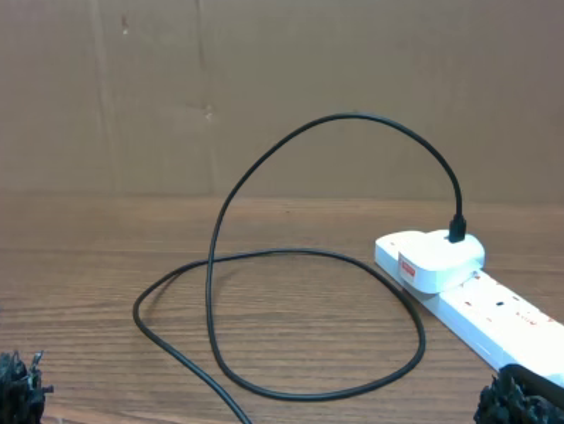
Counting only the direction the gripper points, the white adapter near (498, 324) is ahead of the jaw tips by 209mm.
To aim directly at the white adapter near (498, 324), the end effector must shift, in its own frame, down.
